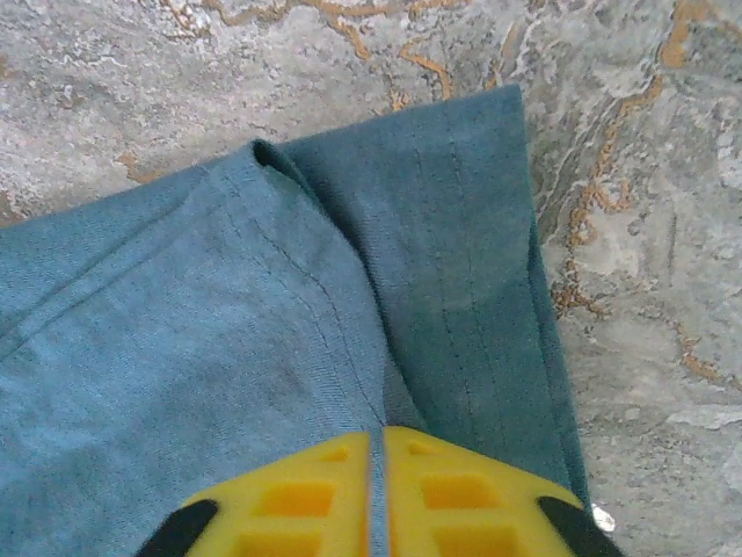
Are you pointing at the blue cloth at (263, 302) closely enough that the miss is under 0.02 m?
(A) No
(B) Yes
A
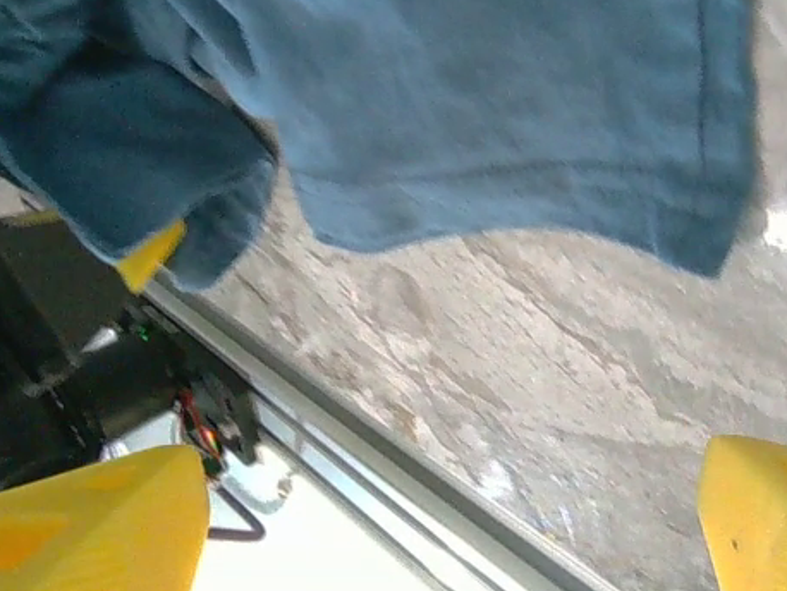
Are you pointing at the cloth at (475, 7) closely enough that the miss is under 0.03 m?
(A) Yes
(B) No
B
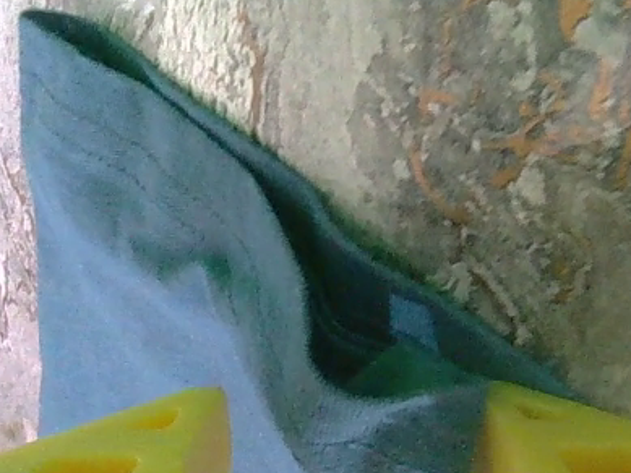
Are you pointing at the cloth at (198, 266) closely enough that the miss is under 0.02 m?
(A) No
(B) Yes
A
